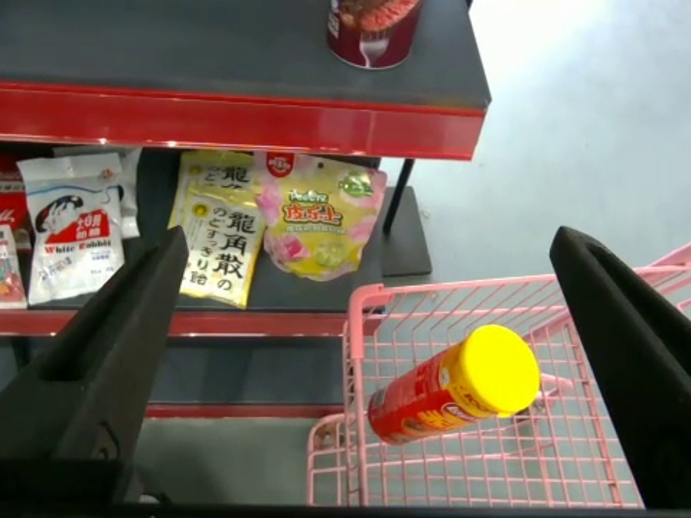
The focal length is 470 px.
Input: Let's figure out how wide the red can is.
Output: 0.063 meters
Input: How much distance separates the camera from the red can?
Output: 0.376 meters
